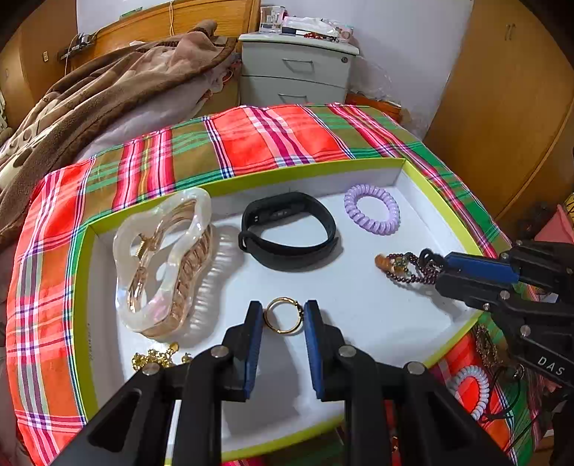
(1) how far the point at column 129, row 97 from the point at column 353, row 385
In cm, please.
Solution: around 55.6 cm
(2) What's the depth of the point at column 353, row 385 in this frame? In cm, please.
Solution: around 5.8 cm
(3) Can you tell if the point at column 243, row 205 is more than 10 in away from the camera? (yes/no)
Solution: no
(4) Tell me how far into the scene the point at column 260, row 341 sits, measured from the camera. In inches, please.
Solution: around 3.9 in
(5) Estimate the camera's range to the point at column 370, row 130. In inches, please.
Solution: around 11.1 in
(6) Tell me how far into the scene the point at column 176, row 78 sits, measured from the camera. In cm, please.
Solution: around 40.0 cm
